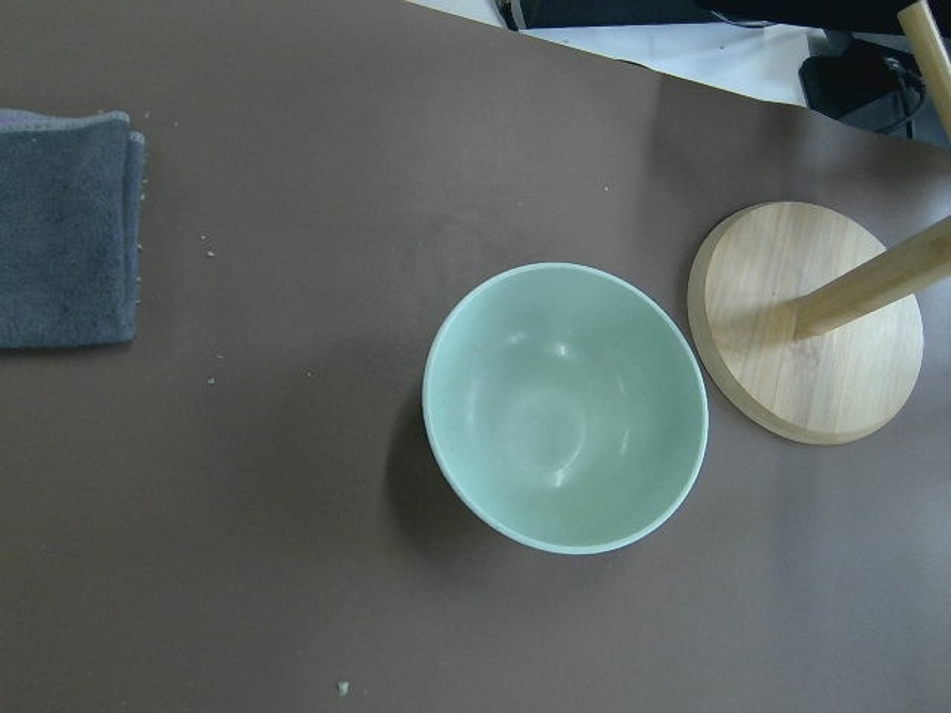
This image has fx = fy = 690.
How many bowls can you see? There is one bowl.
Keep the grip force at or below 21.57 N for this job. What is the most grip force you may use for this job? 21.57 N
Tell me how wide the pale green bowl @ (x=565, y=409) is. About 13.4 cm.
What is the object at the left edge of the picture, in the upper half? It is a folded dark grey-blue cloth.
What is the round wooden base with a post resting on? The brown tabletop
